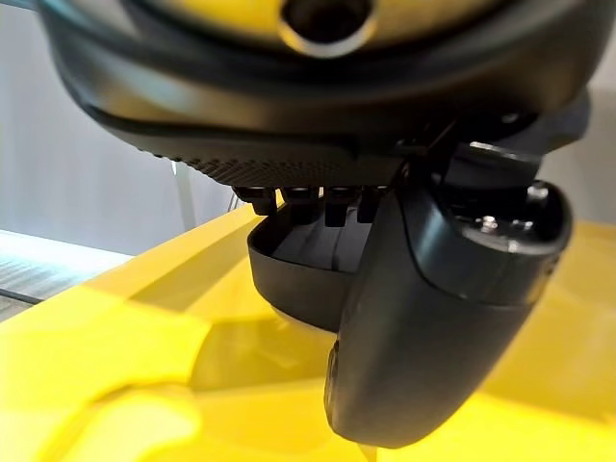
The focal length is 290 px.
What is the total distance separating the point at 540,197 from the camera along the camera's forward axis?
2.45 inches

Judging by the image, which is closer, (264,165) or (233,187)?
(264,165)

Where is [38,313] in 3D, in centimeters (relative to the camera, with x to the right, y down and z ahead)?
(-14.0, 3.4, 14.3)

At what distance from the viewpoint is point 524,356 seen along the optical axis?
0.466ft

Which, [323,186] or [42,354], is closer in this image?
[323,186]

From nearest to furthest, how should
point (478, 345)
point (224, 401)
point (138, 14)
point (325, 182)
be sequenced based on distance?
point (138, 14)
point (478, 345)
point (325, 182)
point (224, 401)

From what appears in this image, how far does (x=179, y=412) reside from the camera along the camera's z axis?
10.6 centimetres

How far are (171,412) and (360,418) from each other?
0.068 meters

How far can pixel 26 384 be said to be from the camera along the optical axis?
0.357 ft

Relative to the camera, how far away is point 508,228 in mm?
61

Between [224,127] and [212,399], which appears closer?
[224,127]

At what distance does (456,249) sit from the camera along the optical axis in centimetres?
6.1

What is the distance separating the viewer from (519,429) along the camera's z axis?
0.107 m

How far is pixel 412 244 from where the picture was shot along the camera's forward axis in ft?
0.217

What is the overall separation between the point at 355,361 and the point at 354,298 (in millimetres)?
19

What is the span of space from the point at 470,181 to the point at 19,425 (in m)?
0.157

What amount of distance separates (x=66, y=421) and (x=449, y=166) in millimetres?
143

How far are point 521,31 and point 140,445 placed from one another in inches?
5.55

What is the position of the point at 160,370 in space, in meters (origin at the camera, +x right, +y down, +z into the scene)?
(-0.066, 0.052, 0.121)

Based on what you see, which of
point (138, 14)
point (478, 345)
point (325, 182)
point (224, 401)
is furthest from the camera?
point (224, 401)

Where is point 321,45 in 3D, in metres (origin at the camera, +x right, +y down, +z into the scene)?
(0.000, -0.031, 0.045)

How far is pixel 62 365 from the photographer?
0.119 metres
